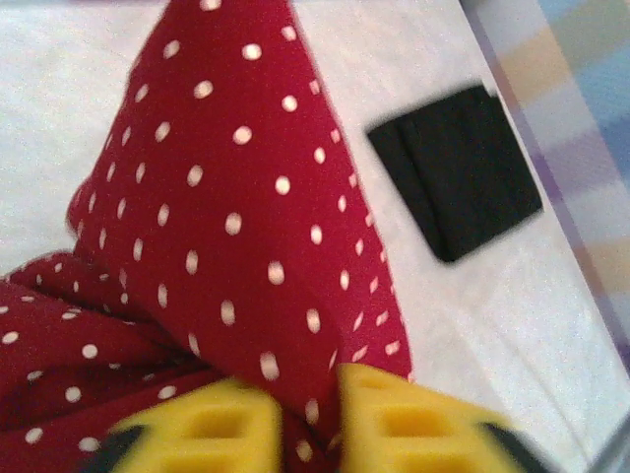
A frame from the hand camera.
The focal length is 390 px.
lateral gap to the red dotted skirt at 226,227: 0.018 m left.
